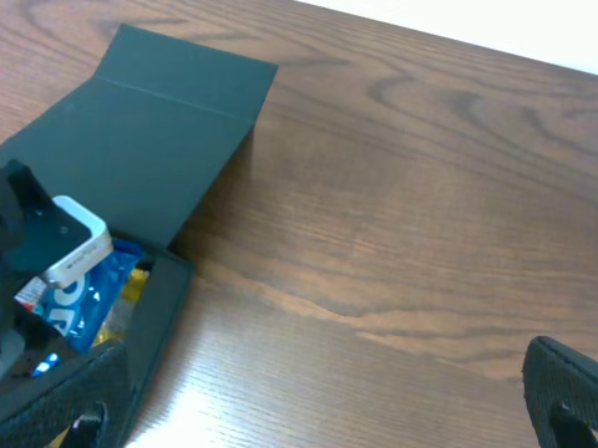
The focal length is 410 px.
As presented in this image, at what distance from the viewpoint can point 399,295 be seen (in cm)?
38.8

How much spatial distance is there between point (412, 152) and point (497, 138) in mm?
93

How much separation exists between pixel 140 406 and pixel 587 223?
471 millimetres

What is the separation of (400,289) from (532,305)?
127 millimetres

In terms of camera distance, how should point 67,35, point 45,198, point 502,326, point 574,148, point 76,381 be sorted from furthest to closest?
point 67,35, point 574,148, point 502,326, point 45,198, point 76,381

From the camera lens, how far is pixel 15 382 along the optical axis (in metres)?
0.21

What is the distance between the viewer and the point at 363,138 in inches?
17.04

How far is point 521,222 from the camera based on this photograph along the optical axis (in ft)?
1.30

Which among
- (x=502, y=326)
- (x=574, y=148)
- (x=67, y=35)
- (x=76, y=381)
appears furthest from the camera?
(x=67, y=35)

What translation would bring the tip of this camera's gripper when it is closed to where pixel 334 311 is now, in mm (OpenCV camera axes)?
(30, 50, 294)

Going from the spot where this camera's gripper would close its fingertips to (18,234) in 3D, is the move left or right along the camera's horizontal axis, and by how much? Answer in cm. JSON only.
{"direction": "left", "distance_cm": 11.5}

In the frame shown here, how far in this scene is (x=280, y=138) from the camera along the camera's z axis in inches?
17.32

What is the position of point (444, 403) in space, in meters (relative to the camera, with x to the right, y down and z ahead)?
(0.133, 0.164, 0.360)

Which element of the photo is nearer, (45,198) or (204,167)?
(45,198)

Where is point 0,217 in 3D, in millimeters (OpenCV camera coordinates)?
(-112, -3, 158)

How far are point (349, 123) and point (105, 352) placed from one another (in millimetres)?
388

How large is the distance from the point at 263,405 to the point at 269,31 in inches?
16.02

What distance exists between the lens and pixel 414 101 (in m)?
0.44

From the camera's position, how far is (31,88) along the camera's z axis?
479 mm

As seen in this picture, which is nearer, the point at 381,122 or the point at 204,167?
the point at 204,167

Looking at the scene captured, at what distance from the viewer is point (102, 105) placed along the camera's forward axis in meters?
0.45

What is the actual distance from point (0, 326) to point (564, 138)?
1.640ft

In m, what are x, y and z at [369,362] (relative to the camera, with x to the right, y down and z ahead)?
(0.066, 0.130, 0.375)

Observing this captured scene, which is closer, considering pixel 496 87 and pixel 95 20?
pixel 496 87

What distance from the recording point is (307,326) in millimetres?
388

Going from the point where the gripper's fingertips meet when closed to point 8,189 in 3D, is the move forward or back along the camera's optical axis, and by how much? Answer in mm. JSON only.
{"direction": "forward", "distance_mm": 74}

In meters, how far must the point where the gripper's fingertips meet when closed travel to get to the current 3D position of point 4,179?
0.15
